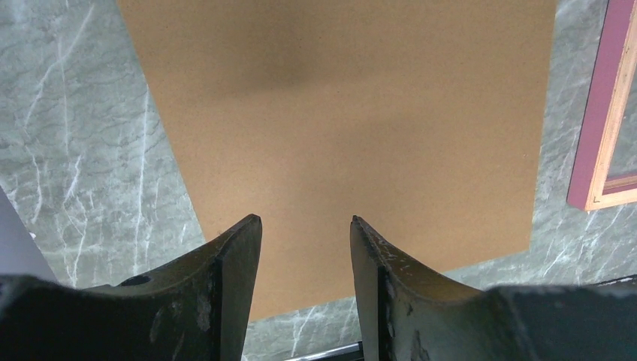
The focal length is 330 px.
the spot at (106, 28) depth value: 207 mm
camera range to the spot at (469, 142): 276 mm
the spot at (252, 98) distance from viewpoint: 237 mm
